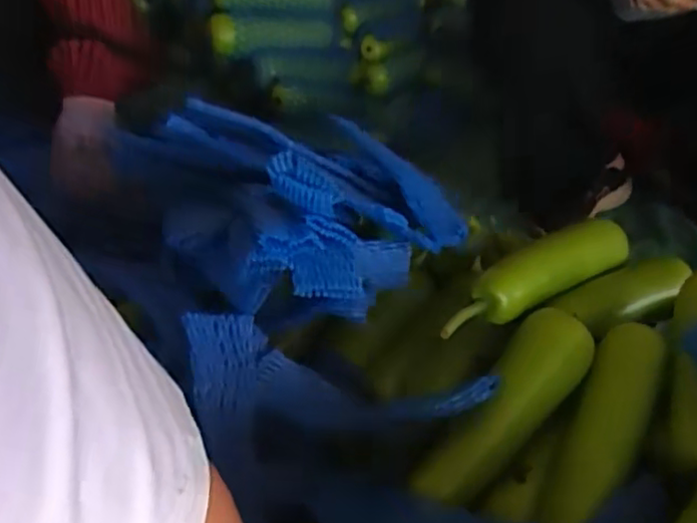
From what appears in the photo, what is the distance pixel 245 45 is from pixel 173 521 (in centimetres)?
108.1

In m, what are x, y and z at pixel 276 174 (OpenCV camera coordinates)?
(-0.056, -0.069, 0.553)

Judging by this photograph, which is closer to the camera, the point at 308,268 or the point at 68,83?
the point at 308,268

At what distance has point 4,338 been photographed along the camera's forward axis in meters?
0.174

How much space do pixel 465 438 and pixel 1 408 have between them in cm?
45.7

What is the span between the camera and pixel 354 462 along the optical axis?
577mm

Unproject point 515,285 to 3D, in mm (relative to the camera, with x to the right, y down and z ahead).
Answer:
(159, 24, 604)

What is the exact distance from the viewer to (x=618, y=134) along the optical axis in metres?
1.472

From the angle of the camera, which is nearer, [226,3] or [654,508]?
[654,508]

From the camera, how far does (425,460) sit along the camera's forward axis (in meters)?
0.572

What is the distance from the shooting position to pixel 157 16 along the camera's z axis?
1.446 metres

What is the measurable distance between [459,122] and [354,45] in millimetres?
324

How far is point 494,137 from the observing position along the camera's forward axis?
1.588m

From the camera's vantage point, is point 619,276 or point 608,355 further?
point 619,276

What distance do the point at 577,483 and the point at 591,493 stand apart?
0.014 m

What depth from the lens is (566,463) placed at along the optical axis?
0.546m

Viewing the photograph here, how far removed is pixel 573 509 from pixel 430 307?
28.8cm

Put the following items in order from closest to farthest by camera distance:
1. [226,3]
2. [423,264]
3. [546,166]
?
[423,264] < [226,3] < [546,166]

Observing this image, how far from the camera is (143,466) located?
230 mm

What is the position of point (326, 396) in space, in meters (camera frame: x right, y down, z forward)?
(-0.017, 0.124, 0.600)

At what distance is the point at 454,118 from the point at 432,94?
0.318 feet

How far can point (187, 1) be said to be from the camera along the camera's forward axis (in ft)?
4.226

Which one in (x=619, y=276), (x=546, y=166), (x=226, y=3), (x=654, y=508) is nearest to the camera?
(x=654, y=508)
